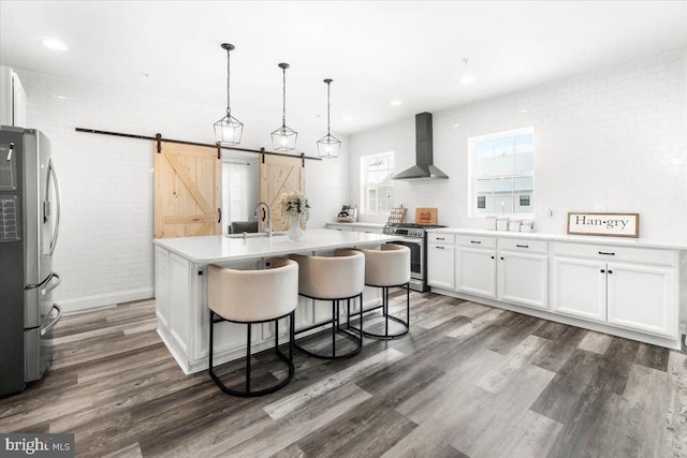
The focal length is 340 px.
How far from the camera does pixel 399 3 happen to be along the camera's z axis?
259 centimetres

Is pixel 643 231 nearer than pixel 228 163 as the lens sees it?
Yes

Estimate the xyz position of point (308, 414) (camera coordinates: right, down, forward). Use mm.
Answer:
(-212, 1128, 2066)

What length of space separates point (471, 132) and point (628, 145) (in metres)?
1.89

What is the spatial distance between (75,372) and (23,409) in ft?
1.55

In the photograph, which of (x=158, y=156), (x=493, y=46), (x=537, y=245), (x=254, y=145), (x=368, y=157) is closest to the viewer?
(x=493, y=46)

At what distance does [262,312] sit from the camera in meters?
2.24

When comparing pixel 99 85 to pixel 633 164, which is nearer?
pixel 633 164

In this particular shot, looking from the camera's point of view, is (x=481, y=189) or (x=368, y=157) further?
(x=368, y=157)

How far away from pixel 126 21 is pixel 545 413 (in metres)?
4.23

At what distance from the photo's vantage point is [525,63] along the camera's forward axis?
3.64m

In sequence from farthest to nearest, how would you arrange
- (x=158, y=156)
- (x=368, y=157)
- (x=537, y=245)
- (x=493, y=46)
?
(x=368, y=157) → (x=158, y=156) → (x=537, y=245) → (x=493, y=46)

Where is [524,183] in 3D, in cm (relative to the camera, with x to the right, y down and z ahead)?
(245, -61, 461)

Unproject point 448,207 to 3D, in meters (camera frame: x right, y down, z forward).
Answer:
(1.66, -0.34, 5.39)

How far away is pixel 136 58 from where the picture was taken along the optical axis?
11.5 ft

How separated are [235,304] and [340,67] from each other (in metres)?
2.82

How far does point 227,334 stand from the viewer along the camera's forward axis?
2701 mm

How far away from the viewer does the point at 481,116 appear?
4918 millimetres

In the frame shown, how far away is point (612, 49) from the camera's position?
10.9 feet

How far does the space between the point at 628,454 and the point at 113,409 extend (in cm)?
291

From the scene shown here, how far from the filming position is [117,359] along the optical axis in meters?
2.79

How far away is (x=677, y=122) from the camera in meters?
3.35

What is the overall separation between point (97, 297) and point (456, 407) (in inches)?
174
